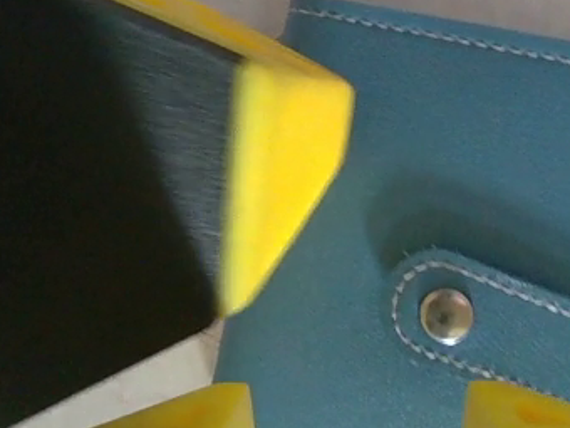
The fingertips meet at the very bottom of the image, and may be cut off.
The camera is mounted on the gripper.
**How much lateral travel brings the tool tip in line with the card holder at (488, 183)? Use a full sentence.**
The TCP must translate sideways to align with the card holder at (488, 183), by 2.4 centimeters right.

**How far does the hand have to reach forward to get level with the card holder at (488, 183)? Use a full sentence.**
The forward offset of the card holder at (488, 183) from the gripper's fingertips along the approach axis is 3.7 centimeters.

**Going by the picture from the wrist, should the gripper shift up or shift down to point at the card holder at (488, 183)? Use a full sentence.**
Seen from the hand camera, aiming at the card holder at (488, 183) calls for a shift up.

